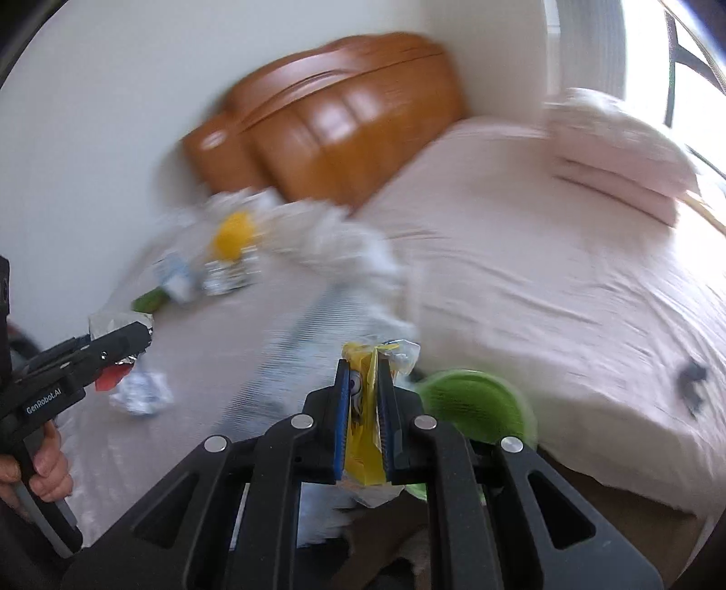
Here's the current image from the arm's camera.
Depth to the surface at (507,105), please. (Unit: meters) Number only. 1.168
distance from camera to the surface at (567,378), in meters? Number only. 0.444
Determine whether the surface at (309,335) is positioned at a distance of less than 0.2 metres from the camera. No
Need depth of the surface at (159,301) from the camera. (Unit: meters) Number only. 0.398
Identify the one closer to the camera: the surface at (453,517) or the surface at (358,61). surface at (453,517)
From this vantage point, how far off is the surface at (385,319), in meters? Number only. 0.392
Find the real distance, not the image one, between the surface at (159,301) and the surface at (507,105). (Unit: meters) Number only. 1.813
